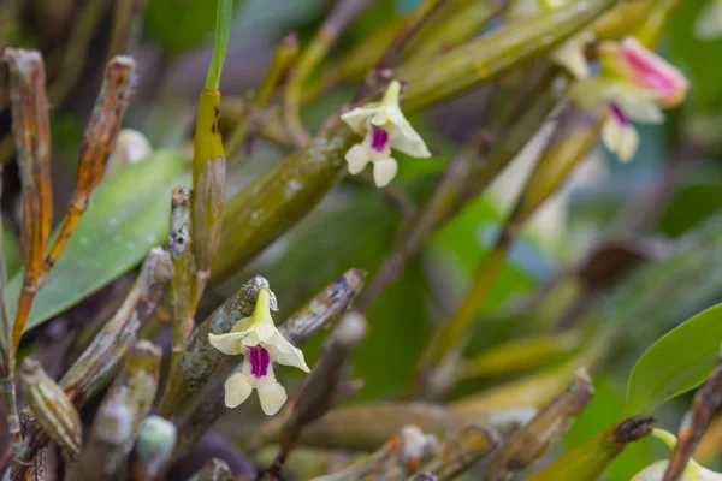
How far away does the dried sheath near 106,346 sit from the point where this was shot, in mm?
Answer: About 170 mm from the camera.
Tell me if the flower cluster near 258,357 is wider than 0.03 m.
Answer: no
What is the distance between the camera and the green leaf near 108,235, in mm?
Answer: Its depth is about 207 mm.
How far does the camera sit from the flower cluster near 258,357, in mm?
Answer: Approximately 166 mm.
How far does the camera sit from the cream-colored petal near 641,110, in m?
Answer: 0.225 m, roughly.
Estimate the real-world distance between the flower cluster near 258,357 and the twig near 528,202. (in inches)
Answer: About 4.2 in.
